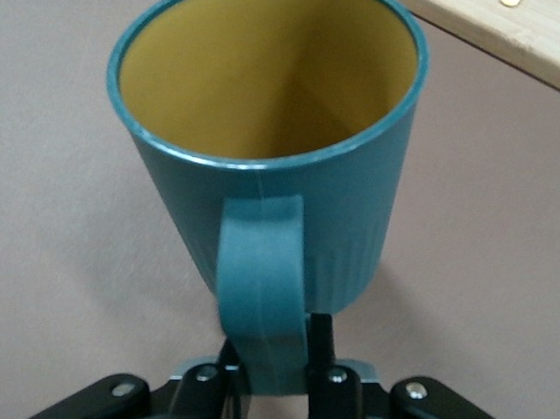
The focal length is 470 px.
**Question:** With a single light equally far from each, which of the cup or the handle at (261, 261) would shade a bigger patch of the surface behind it?
Options: the cup | the handle
**Answer:** the cup

**Question:** If the cup were moved to exactly where the handle is, would it look bigger in the photo?
Options: yes | no
**Answer:** yes

**Question:** To photograph it on a seamless paper sweep, which of the cup or the handle would need the shorter sheet?
Options: the cup | the handle
**Answer:** the handle

